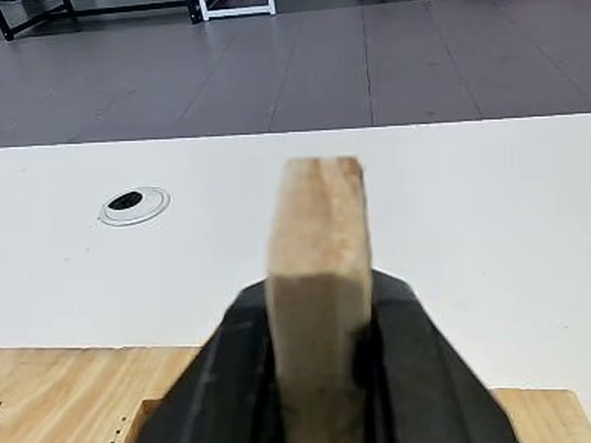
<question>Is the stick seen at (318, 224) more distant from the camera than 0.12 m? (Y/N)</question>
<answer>N</answer>
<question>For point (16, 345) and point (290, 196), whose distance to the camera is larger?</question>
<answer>I'd go with point (16, 345).</answer>
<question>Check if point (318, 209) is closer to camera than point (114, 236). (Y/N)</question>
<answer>Y</answer>
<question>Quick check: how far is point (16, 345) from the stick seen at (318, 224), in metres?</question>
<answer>approx 0.296 m</answer>
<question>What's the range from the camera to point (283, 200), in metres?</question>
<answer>0.074 m.</answer>
